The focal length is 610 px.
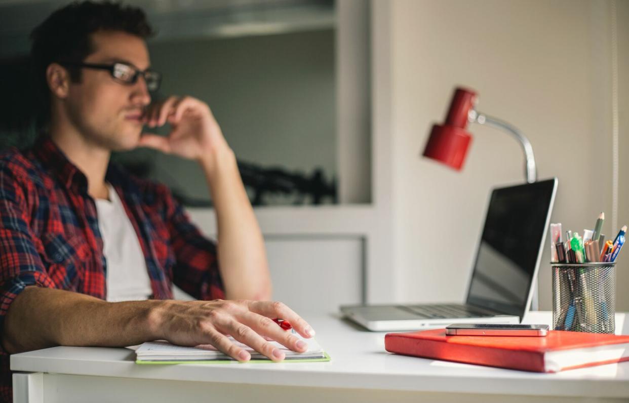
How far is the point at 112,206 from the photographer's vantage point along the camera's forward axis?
1.60m

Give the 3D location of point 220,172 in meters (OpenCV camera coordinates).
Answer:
(-0.25, -0.08, 1.66)

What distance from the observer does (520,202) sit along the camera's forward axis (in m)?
1.21

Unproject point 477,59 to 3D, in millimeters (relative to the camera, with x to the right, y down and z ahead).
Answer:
(491, -429, 1855)

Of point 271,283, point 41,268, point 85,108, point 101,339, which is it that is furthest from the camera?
point 271,283

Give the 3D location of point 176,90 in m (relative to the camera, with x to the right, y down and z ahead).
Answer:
(-0.48, -0.38, 2.12)

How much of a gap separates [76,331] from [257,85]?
4.34 ft

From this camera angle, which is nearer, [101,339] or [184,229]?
[101,339]

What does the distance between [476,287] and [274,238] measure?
77 centimetres

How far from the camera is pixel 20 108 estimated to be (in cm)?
220

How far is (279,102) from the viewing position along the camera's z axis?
2.02m

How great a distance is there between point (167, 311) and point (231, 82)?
4.51ft

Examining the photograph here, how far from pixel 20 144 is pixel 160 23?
2.18 feet

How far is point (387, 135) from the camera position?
185cm

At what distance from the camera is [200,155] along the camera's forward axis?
1.70m

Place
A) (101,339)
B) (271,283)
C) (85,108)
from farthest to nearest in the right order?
(271,283), (85,108), (101,339)

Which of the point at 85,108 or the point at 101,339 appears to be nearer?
the point at 101,339

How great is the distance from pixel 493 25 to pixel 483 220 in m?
0.59

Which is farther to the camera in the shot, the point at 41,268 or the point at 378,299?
the point at 378,299

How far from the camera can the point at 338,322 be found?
115 cm

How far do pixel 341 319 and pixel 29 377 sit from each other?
603 millimetres

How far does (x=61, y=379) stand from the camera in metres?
0.77

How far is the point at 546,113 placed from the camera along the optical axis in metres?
1.80
